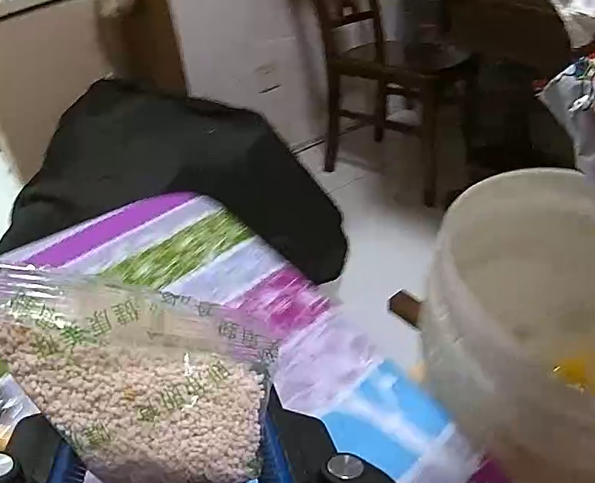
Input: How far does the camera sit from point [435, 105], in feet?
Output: 4.1 ft
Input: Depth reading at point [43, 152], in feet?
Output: 4.7 ft
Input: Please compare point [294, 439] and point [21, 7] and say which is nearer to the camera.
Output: Point [294, 439]
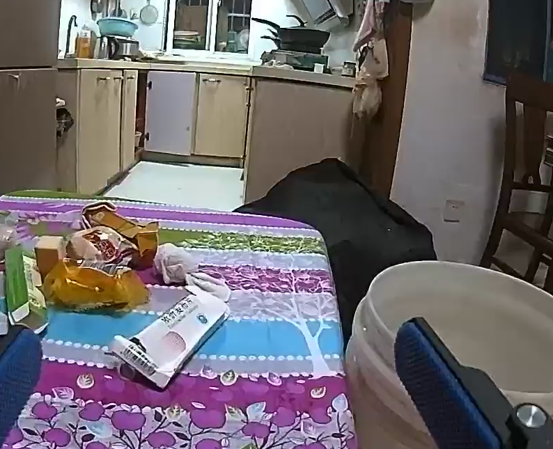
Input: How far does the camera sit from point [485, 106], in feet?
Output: 5.2 ft
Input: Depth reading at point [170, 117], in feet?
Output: 10.8 ft
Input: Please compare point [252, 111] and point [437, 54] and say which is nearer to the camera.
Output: Point [437, 54]
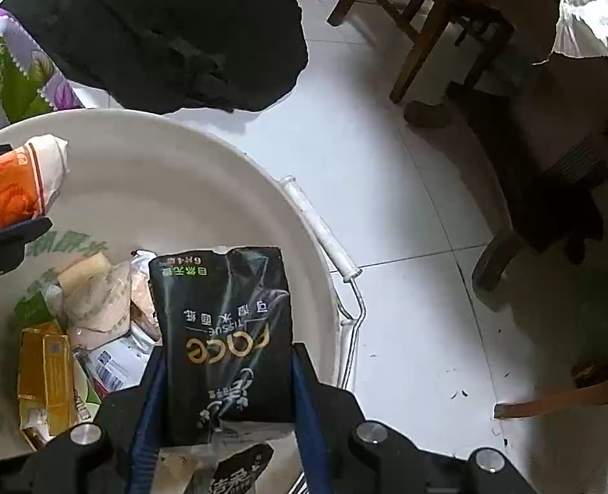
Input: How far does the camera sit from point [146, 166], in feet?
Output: 0.7 ft
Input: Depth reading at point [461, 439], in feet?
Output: 2.5 ft
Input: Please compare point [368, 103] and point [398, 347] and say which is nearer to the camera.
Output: Point [398, 347]
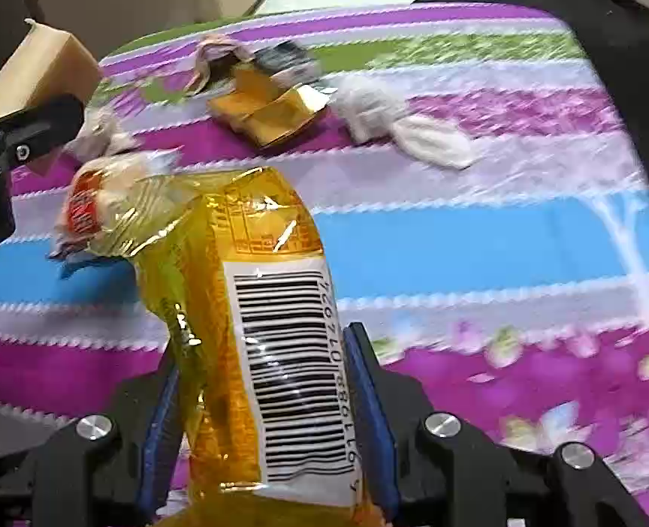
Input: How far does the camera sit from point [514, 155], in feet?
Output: 0.9 ft
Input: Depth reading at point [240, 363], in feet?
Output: 0.3 ft
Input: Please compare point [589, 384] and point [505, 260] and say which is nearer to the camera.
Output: Point [589, 384]
